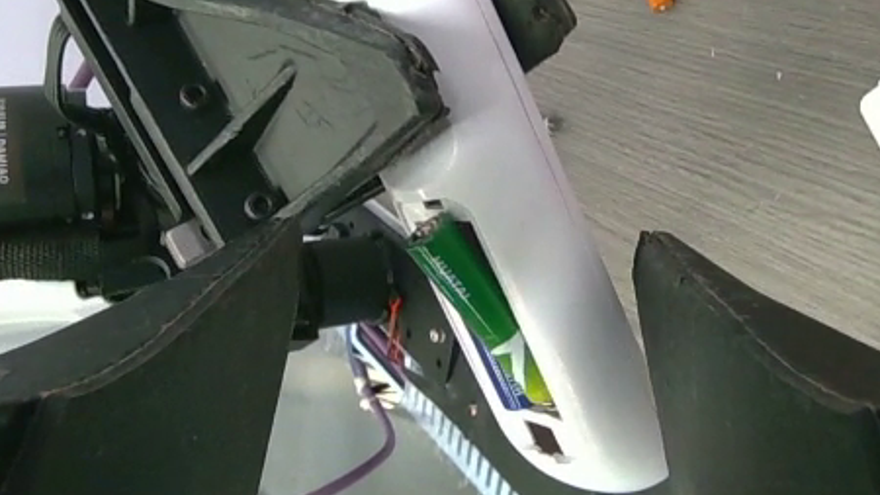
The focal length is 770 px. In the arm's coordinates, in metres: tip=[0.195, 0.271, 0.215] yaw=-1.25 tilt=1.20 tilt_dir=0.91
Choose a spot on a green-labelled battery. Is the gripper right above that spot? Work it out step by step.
Green-labelled battery: pixel (444, 249)
Going straight down, the gripper lands at: (465, 238)
Error right in the picture: about 0.004 m
Error up in the picture: about -0.001 m
Picture right, in the arm's axes = (cos(yaw), sin(yaw)) = (cos(-1.25), sin(-1.25)) = (0.315, -0.949)
Picture up, in the arm's axes = (-sin(yaw), cos(yaw)) = (0.949, 0.315)
Move = error right * picture right + error up * picture up = 0.004 * (0.315, -0.949) + (-0.001) * (0.949, 0.315) = (0.000, -0.004) m
Goal = tip + move = (0.195, 0.271) + (0.000, -0.004) = (0.195, 0.267) m
Length of the move = sqrt(0.000^2 + (-0.004)^2) = 0.004 m
Lined up (within 0.02 m)? 0.004 < 0.02, so yes
